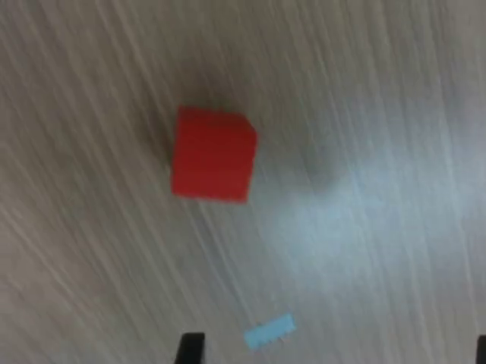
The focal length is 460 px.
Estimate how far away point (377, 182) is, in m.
0.193
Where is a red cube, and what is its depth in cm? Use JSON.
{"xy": [215, 140], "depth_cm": 14.7}
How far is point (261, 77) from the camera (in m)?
0.168
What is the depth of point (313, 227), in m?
0.196
